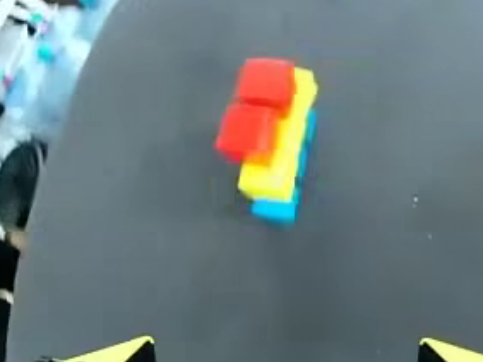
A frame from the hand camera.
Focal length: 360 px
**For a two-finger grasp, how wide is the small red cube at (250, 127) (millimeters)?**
35 millimeters

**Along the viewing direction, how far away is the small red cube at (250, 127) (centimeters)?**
21.6 centimeters

